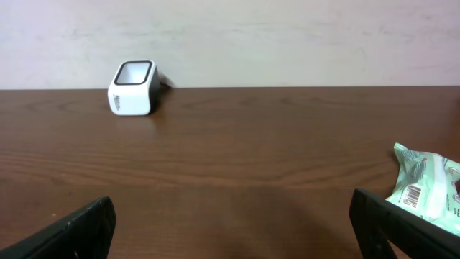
Distance from the claw tips to the barcode located at x=412, y=194 is estimated at 27 centimeters.
